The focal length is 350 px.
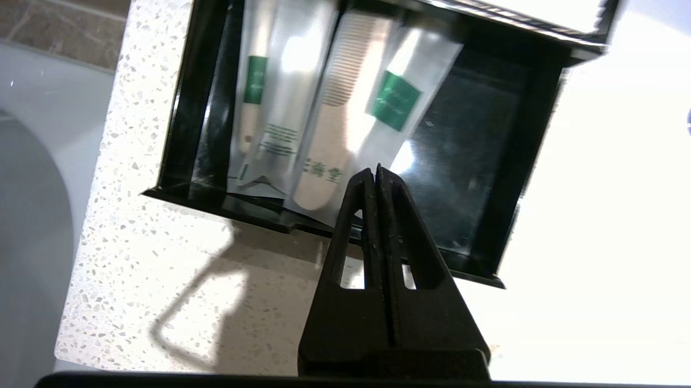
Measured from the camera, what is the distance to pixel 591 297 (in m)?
0.257

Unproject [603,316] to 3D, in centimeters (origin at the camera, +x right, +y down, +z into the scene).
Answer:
(19.4, 9.0, 25.8)

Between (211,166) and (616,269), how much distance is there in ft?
0.985

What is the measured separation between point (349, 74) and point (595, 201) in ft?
0.651

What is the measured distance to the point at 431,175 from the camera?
24.4cm

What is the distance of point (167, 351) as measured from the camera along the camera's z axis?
0.254m

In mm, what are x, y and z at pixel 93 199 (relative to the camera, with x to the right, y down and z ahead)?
(-175, 2, 244)

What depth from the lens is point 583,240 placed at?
25.3 centimetres

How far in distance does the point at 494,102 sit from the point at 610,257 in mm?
145

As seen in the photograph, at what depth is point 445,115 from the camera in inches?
9.41

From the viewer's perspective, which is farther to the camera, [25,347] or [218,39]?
[25,347]

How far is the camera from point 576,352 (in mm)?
259

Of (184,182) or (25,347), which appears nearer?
(184,182)

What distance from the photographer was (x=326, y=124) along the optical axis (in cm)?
21.9

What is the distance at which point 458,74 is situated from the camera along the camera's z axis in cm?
23.5

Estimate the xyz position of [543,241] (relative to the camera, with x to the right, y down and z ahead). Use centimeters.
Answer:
(14.5, 3.2, 25.3)

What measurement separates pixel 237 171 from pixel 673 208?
12.21 inches

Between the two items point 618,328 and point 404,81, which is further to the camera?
point 618,328

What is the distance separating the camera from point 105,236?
9.71 inches

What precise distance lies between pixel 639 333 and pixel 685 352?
0.037m

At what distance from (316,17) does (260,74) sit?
51 millimetres
